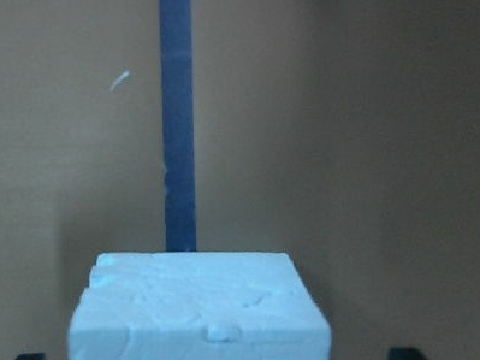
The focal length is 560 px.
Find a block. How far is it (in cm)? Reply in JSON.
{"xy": [197, 350], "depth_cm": 12.5}
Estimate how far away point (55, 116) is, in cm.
17.9
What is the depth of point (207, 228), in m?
0.182
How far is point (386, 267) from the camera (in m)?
0.183
